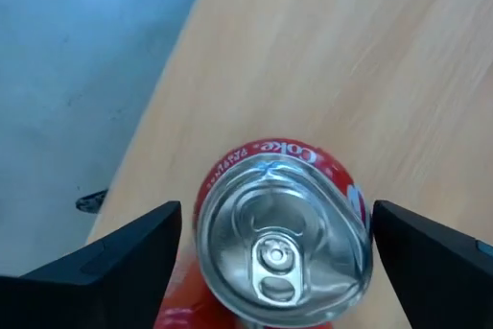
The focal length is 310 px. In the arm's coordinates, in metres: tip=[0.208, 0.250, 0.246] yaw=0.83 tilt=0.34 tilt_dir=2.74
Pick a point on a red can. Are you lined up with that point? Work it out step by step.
Red can: pixel (285, 237)
Where the gripper would land: (273, 213)
Error right in the picture: about 0.003 m
Error up in the picture: about -0.005 m
Picture right, in the arm's axes = (cos(yaw), sin(yaw)) = (cos(0.83), sin(0.83)) = (0.675, 0.738)
Picture up, in the arm's axes = (-sin(yaw), cos(yaw)) = (-0.738, 0.675)
Move = error right * picture right + error up * picture up = 0.003 * (0.675, 0.738) + (-0.005) * (-0.738, 0.675) = (0.006, -0.001) m
Target = tip + move = (0.208, 0.250) + (0.006, -0.001) = (0.214, 0.249) m
Length of the move = sqrt(0.006^2 + (-0.001)^2) = 0.006 m
Lined up (within 0.02 m)? 0.006 < 0.02, so yes
